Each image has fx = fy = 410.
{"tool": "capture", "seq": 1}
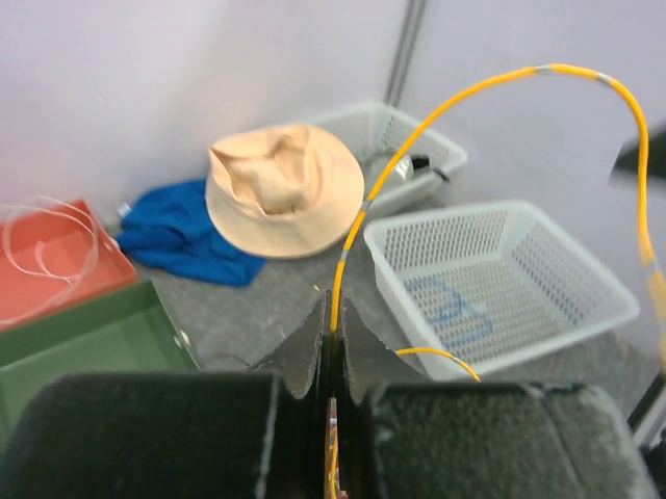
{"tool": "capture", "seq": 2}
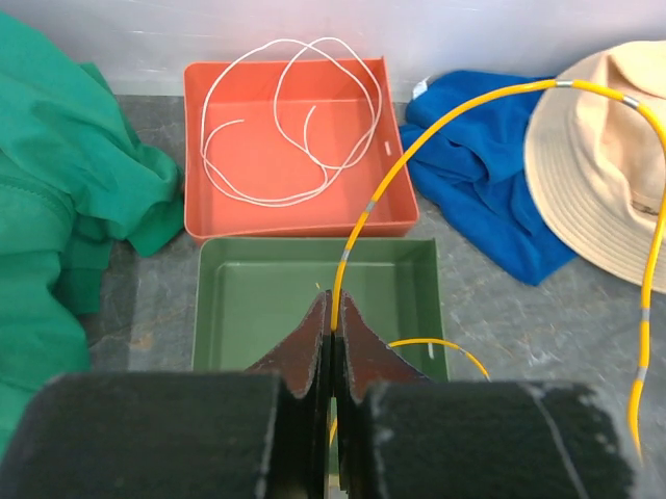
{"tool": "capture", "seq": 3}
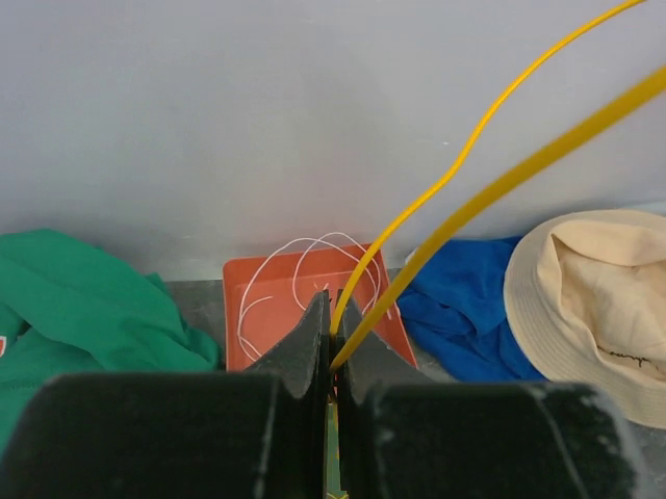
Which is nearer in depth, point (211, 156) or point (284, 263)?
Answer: It's point (211, 156).
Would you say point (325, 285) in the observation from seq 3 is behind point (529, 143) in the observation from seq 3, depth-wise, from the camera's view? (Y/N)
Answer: Y
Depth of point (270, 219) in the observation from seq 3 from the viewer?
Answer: Estimated at 0.507 metres.
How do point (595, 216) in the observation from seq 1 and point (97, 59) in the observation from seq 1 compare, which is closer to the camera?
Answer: Point (97, 59) in the observation from seq 1, by the look of it.
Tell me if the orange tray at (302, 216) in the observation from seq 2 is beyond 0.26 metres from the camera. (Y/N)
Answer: Y
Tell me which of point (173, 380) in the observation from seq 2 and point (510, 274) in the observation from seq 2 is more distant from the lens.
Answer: Farther: point (510, 274) in the observation from seq 2
